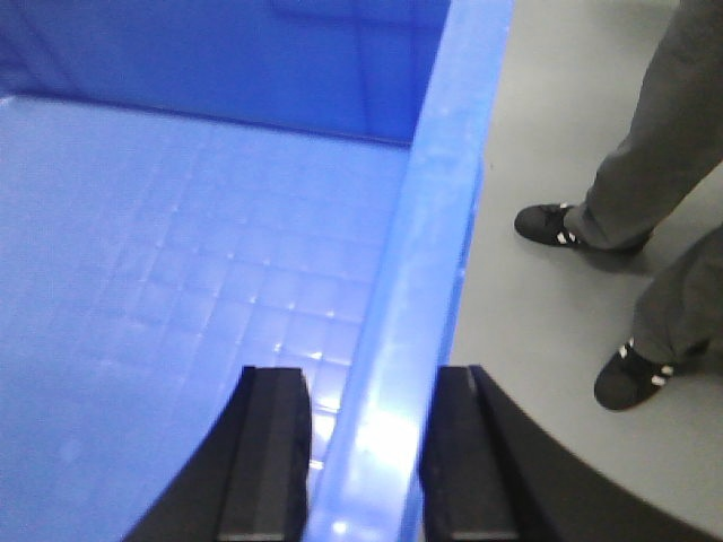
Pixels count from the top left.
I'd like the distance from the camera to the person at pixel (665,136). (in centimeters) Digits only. 83.1
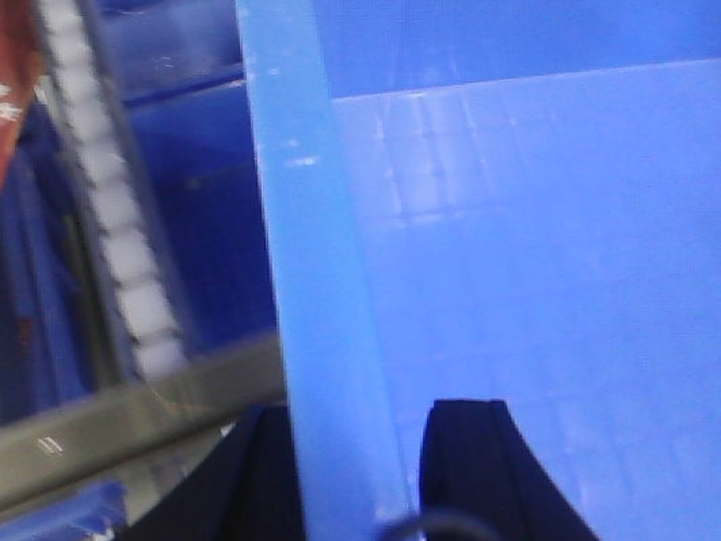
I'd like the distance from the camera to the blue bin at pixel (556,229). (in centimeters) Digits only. 29.0
